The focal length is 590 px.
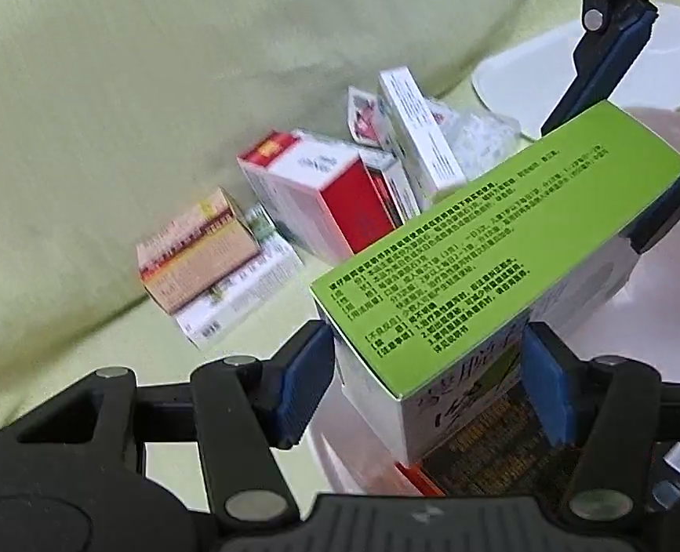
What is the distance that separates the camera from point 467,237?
15.0 cm

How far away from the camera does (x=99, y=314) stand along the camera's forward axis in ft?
2.017

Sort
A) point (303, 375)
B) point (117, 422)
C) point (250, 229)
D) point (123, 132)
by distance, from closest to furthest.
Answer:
1. point (117, 422)
2. point (303, 375)
3. point (123, 132)
4. point (250, 229)

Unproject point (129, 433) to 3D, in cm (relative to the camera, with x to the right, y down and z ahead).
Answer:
(-3.2, 2.4, 8.3)

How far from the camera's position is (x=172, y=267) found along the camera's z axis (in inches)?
19.91

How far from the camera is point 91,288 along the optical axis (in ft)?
1.910

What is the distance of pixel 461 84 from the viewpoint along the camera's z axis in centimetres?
63.4

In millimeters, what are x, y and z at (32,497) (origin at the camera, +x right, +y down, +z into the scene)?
(-38, 28, 62)

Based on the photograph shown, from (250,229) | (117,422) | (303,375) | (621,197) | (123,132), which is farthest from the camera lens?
(250,229)

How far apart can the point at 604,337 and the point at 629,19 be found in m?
0.243

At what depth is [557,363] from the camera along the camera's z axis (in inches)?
4.30

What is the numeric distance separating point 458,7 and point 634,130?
19.18 inches

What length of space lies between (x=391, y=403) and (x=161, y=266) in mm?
409

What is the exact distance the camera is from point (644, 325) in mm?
342

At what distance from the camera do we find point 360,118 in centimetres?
57.0

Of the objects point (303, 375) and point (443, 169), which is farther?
point (443, 169)

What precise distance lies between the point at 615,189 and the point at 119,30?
44.6cm

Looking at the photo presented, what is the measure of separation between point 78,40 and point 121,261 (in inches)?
8.84

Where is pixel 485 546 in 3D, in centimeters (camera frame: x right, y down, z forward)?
(1.4, 2.8, 5.5)

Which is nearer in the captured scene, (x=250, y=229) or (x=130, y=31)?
(x=130, y=31)

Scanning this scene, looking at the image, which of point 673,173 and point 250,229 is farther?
point 250,229

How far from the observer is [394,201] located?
46.8 centimetres

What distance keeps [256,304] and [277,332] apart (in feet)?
0.148
